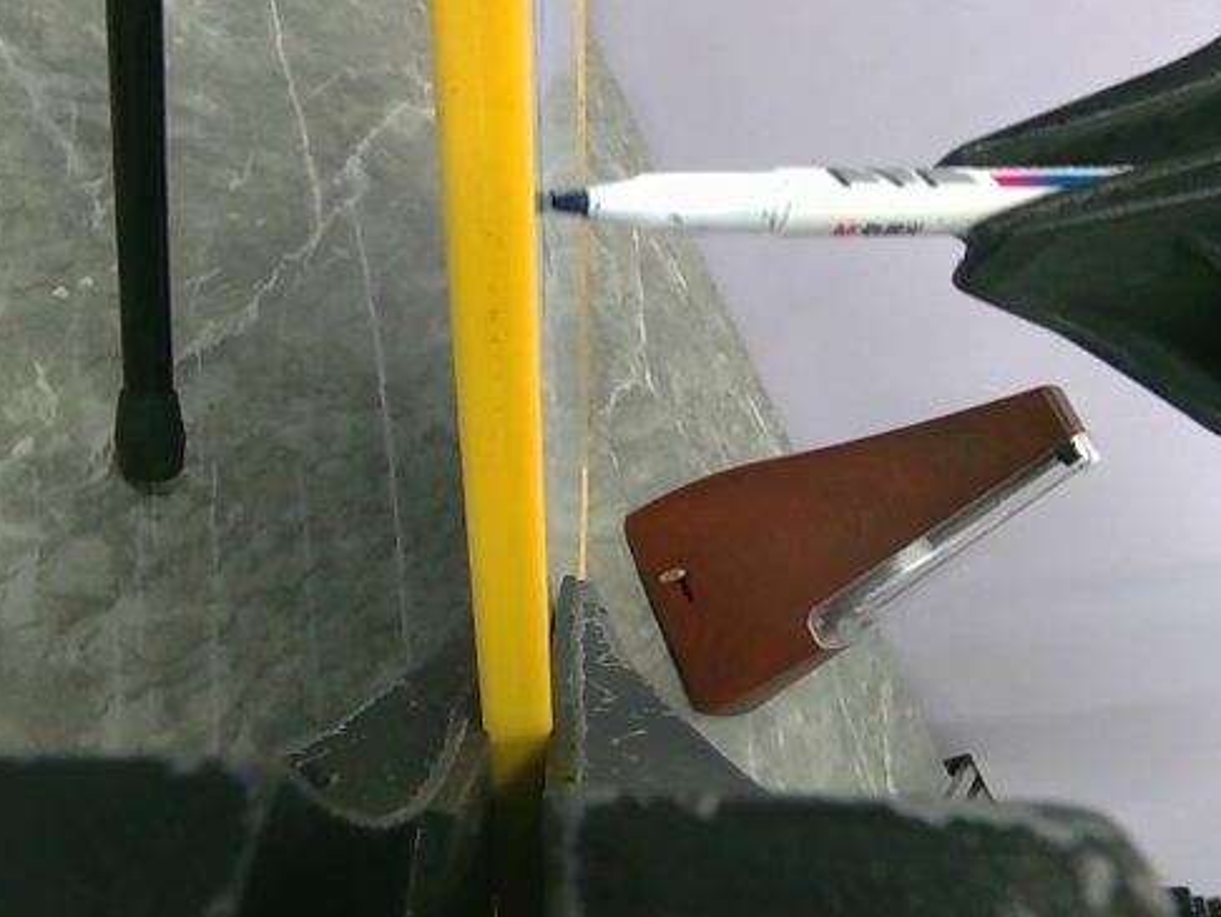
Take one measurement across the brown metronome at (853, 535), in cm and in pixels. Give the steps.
Physical size: about 20.1 cm
Endpoints: (659, 624), (1082, 432)
Size in pixels = sqrt((1082 - 659)^2 + (624 - 432)^2) = 465 px
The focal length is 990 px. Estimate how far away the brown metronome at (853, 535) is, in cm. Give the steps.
Distance = focal length * physical size / size in pixels = 990 * 20.1 / 465 = 42.8 cm
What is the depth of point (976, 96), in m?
0.673
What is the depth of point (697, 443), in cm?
59.6
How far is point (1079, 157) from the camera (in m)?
0.156
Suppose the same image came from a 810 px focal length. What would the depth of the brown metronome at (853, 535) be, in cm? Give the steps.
Distance = focal length * physical size / size in pixels = 810 * 20.1 / 465 = 35.0 cm
